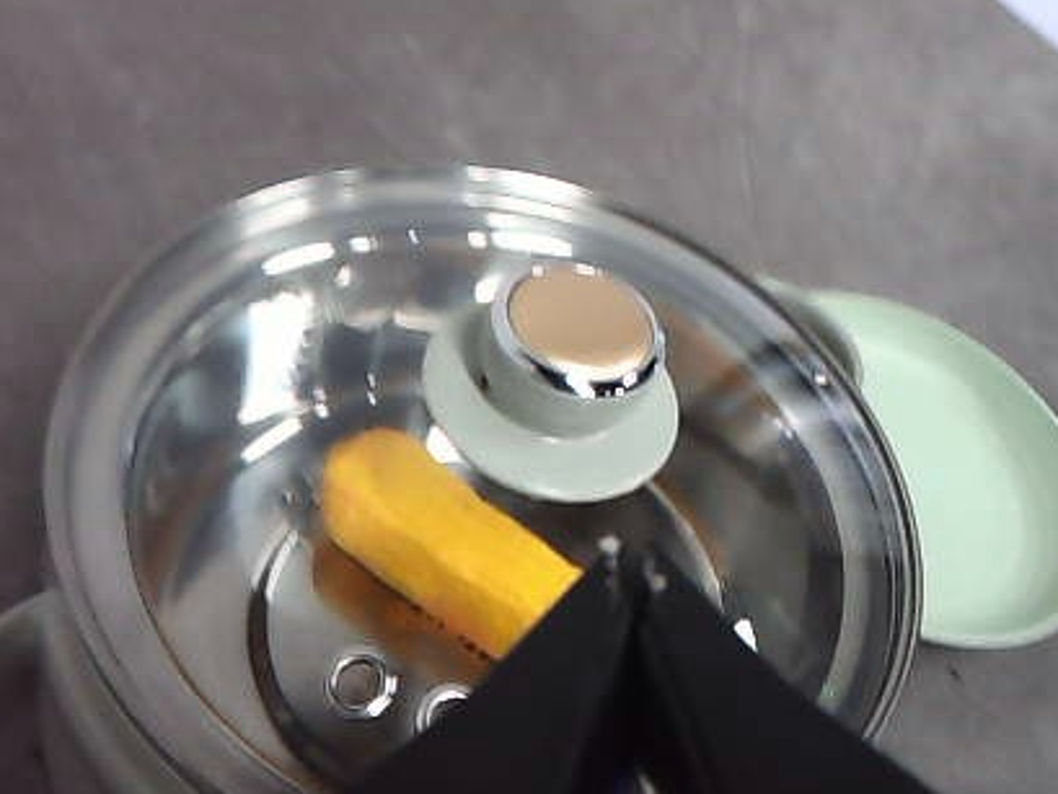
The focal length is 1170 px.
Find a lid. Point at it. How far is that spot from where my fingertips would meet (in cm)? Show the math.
Where the fingertips would meet: at (632, 582), depth: about 13.3 cm
Lid: at (500, 316), depth: about 28.9 cm
Ahead = object depth - fingertip depth = 28.9 - 13.3 = 15.6 cm
Right of the fingertips: about -3.3 cm
Down from the fingertips: about -3.4 cm
Straight-line distance = sqrt(ahead^2 + right^2 + down^2) = sqrt(15.6^2 + (-3.3)^2 + (-3.4)^2) = 16.3 cm
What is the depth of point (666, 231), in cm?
41.6
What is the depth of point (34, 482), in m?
0.433
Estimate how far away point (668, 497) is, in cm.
42.1
